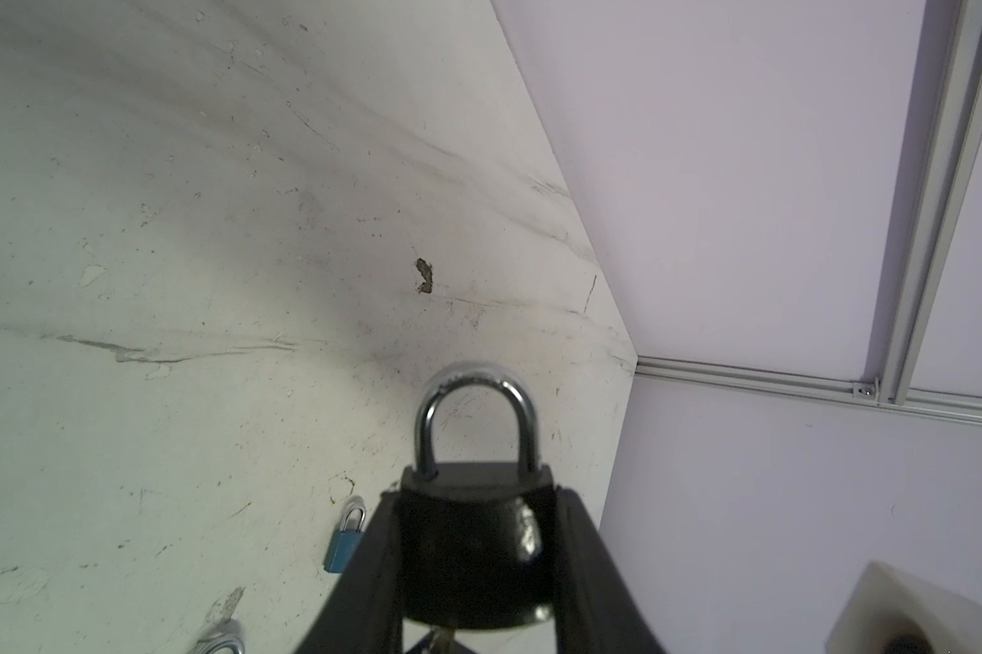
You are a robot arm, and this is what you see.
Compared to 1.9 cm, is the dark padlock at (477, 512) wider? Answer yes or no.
Yes.
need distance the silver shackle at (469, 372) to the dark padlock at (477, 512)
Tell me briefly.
Around 2.5 cm.
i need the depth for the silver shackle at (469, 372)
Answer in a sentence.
I'd say 8.8 cm.
